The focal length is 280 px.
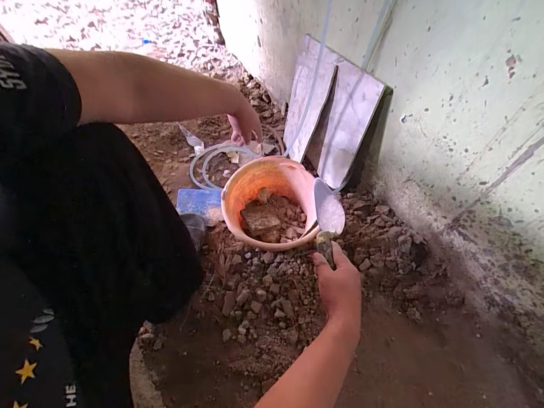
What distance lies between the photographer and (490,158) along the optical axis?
48.6 centimetres

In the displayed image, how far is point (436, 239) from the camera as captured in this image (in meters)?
0.709

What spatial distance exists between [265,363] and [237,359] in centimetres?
7.1

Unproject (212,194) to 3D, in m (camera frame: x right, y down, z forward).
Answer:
(-0.189, -0.031, 0.869)

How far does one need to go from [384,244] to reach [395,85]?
0.401 metres

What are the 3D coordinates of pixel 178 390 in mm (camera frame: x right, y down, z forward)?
(-216, 430, 637)

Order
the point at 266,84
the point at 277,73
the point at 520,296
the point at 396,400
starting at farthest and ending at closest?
the point at 266,84 → the point at 277,73 → the point at 396,400 → the point at 520,296

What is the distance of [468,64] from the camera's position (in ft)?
1.451

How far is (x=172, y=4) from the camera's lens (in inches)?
63.91

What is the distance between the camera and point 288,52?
35.11 inches

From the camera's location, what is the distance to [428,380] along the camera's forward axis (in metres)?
0.632

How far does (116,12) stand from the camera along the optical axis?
5.455 ft

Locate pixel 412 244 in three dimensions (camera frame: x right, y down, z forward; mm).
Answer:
(383, 110, 752)

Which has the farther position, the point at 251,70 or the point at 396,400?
the point at 251,70

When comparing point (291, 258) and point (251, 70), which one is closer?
point (291, 258)

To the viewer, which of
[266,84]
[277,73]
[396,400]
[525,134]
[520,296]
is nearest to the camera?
[525,134]

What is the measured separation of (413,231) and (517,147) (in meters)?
0.355

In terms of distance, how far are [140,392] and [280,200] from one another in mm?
531

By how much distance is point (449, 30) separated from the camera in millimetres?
445

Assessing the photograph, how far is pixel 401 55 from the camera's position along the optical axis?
1.759 feet

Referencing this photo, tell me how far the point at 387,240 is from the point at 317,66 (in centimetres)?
50.2

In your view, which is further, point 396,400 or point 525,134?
point 396,400

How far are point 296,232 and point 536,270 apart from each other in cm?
47.3
